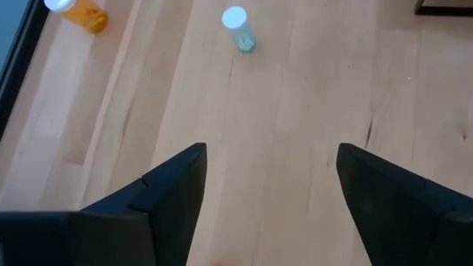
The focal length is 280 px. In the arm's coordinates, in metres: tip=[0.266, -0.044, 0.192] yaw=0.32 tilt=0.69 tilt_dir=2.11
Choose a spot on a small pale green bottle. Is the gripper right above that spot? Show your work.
Small pale green bottle: at (236, 26)
Spot straight below the gripper: (289, 189)
Offset right in the picture: about -0.044 m
Offset up in the picture: about 0.159 m
Picture right, in the arm's axes = (cos(yaw), sin(yaw)) = (cos(0.32), sin(0.32)) = (0.949, 0.315)
Picture up, in the arm's axes = (-sin(yaw), cos(yaw)) = (-0.315, 0.949)
Move = offset right * picture right + offset up * picture up = -0.044 * (0.949, 0.315) + 0.159 * (-0.315, 0.949) = (-0.092, 0.137) m
Target = tip + move = (0.266, -0.044) + (-0.092, 0.137) = (0.174, 0.093) m
Length of the move = sqrt((-0.092)^2 + 0.137^2) = 0.165 m
Lined up (within 0.02 m)? 0.165 >= 0.02, so no
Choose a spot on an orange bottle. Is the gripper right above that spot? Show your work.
Orange bottle: at (73, 3)
Spot straight below the gripper: (289, 189)
Offset right in the picture: about -0.256 m
Offset up in the picture: about 0.224 m
Picture right, in the arm's axes = (cos(yaw), sin(yaw)) = (cos(0.32), sin(0.32)) = (0.949, 0.315)
Picture up, in the arm's axes = (-sin(yaw), cos(yaw)) = (-0.315, 0.949)
Move = offset right * picture right + offset up * picture up = -0.256 * (0.949, 0.315) + 0.224 * (-0.315, 0.949) = (-0.314, 0.132) m
Target = tip + move = (0.266, -0.044) + (-0.314, 0.132) = (-0.048, 0.088) m
Length of the move = sqrt((-0.314)^2 + 0.132^2) = 0.341 m
Lined up (within 0.02 m)? 0.341 >= 0.02, so no
